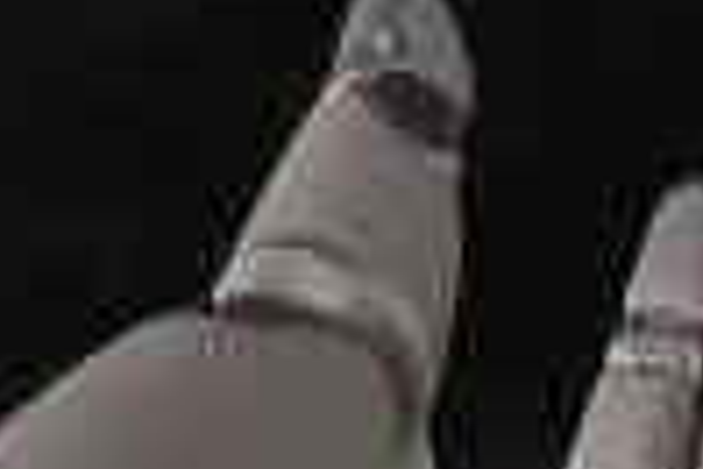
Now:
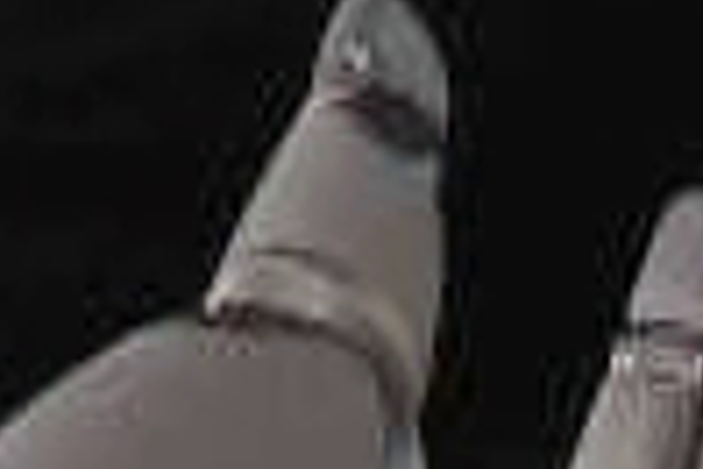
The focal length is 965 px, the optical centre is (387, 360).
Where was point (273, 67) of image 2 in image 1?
[294, 48]
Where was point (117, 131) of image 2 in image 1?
[142, 109]
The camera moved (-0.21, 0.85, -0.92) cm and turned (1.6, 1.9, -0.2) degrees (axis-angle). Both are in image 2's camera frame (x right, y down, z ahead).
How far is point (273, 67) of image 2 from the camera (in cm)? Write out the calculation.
Same point in image 1: (294, 48)
Lens distortion: too large to triangulate
Estimated depth ≈ 85.4 cm
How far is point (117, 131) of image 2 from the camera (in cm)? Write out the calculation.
Same point in image 1: (142, 109)
Lens distortion: too large to triangulate
Estimated depth ≈ 88.5 cm
